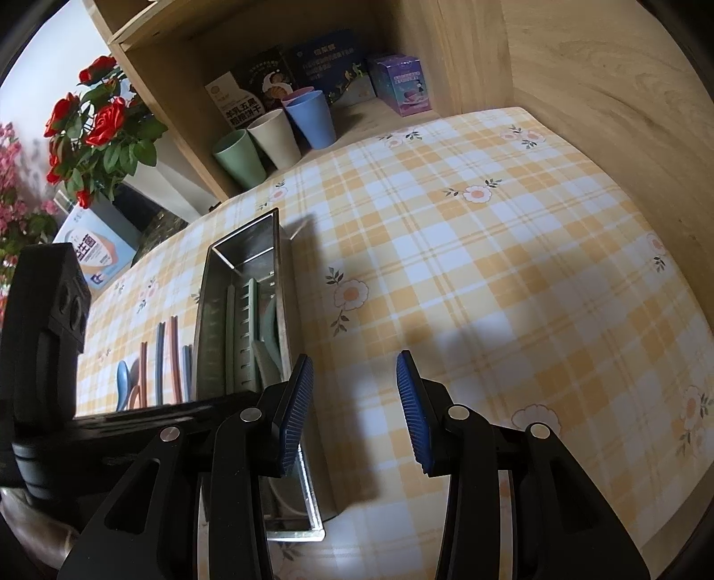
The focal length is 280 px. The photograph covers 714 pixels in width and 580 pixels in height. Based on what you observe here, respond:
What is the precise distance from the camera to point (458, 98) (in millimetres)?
335

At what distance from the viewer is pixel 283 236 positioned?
26.6cm

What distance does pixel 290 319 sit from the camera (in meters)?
0.205

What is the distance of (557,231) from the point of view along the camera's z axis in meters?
0.197

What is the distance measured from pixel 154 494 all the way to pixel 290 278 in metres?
0.217

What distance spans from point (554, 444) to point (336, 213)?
289mm

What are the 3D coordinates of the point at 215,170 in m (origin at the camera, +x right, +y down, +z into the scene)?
(-0.232, -0.214, 0.392)

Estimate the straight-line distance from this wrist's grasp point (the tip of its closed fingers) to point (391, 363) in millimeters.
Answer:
68

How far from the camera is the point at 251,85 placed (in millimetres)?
420

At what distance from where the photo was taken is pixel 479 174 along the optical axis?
0.265 metres

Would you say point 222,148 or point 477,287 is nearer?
point 477,287

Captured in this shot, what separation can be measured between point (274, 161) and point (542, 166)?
43.6 centimetres

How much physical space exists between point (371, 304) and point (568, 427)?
0.179 metres

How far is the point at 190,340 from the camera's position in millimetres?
273

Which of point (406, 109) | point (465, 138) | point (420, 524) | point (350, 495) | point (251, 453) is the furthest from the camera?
point (406, 109)

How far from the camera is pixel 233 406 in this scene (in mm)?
116

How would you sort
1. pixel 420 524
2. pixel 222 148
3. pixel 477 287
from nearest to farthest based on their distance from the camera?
1. pixel 420 524
2. pixel 477 287
3. pixel 222 148

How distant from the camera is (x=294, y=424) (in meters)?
0.081

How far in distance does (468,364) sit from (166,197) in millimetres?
534

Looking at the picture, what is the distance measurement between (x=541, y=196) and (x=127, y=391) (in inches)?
21.53

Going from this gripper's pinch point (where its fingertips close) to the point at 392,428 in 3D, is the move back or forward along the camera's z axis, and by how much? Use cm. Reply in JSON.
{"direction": "forward", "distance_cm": 3.6}

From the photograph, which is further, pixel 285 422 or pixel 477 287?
pixel 477 287

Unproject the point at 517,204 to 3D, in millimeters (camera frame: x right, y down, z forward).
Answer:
(164, -92, 228)

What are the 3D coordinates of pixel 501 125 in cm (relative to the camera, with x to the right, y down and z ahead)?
(22.2, -25.5, 30.8)

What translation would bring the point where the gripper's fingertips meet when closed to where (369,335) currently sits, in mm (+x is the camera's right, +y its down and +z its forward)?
(12, -7, 79)

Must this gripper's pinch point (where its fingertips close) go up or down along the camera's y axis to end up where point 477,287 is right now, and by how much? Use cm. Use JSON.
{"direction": "up", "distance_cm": 4.4}
